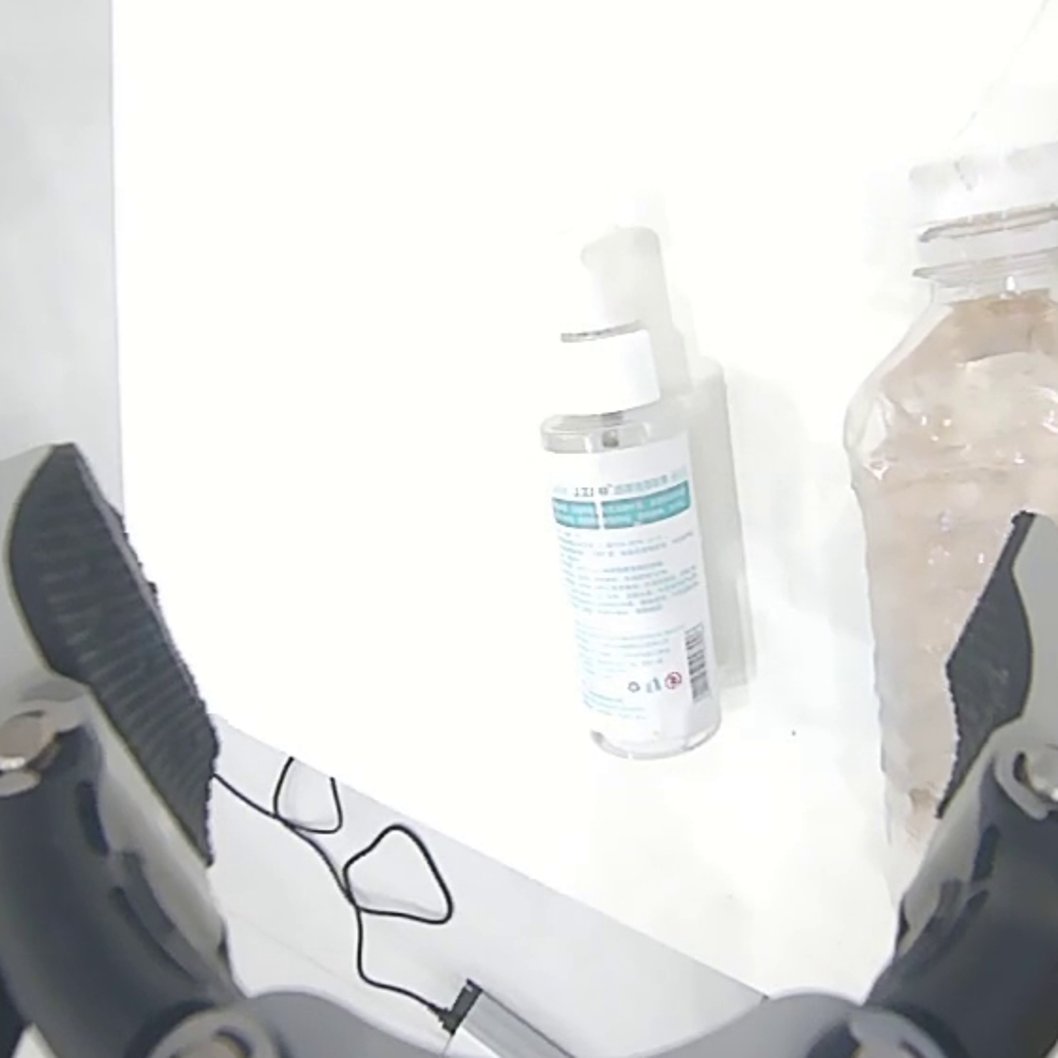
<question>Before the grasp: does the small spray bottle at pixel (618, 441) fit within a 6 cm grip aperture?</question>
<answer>yes</answer>
